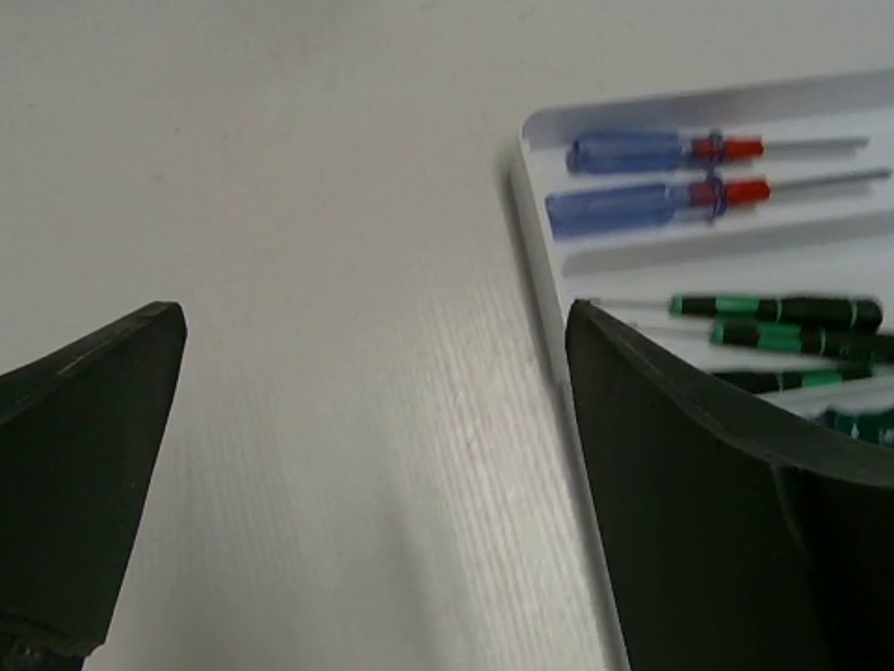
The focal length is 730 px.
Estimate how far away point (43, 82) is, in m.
0.438
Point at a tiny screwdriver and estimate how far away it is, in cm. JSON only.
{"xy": [835, 313], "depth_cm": 35.2}
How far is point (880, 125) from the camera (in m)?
0.414
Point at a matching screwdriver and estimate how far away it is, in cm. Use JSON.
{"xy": [608, 151], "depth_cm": 39.6}
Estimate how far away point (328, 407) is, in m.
0.356
